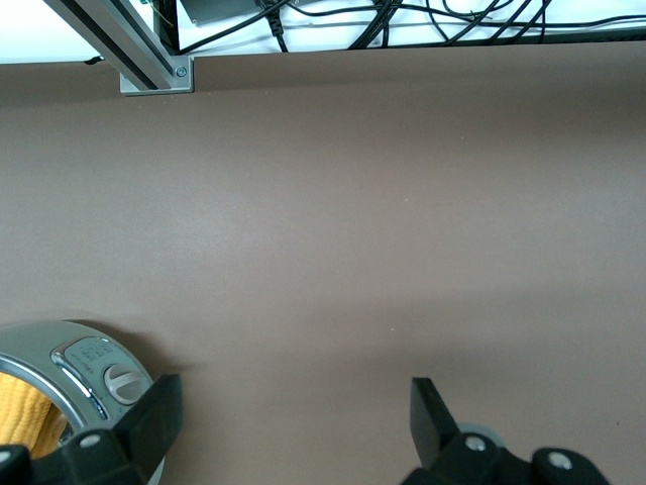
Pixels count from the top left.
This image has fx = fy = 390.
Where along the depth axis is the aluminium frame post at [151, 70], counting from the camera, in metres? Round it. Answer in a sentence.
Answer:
In this image, the depth of the aluminium frame post at [151, 70] is roughly 0.39 m.
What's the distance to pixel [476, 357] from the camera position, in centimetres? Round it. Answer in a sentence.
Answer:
The camera is separated from pixel [476, 357] by 44 cm.
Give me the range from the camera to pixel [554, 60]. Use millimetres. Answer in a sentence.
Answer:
From the lens, pixel [554, 60] is about 455 mm away.
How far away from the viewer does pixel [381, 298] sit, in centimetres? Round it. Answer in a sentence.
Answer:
Looking through the camera, pixel [381, 298] is about 44 cm away.
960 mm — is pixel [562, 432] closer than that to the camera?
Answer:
yep
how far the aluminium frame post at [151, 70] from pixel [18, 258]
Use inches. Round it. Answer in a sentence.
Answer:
As the crow flies, the aluminium frame post at [151, 70] to pixel [18, 258] is 10 in.
